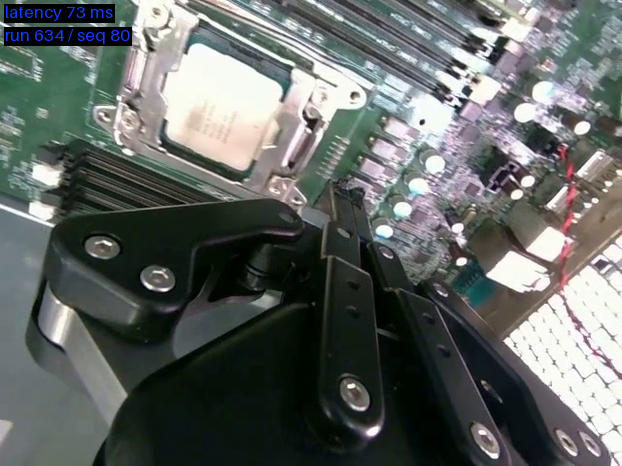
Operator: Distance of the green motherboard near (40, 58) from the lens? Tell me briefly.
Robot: About 15.6 centimeters from the camera.
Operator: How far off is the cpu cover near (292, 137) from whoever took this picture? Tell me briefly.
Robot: 16.6 centimeters or so.
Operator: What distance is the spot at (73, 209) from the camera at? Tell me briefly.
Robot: Depth: 18.7 centimeters.
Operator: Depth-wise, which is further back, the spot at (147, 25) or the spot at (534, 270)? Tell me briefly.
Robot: The farther one is the spot at (534, 270).
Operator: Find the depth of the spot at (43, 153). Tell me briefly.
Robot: 15.9 centimeters or so.
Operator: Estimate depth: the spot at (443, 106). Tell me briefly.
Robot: It's about 16.3 centimeters away.
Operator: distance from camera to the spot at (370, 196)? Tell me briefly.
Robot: Roughly 18.7 centimeters from the viewpoint.
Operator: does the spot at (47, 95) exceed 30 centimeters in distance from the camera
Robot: No.
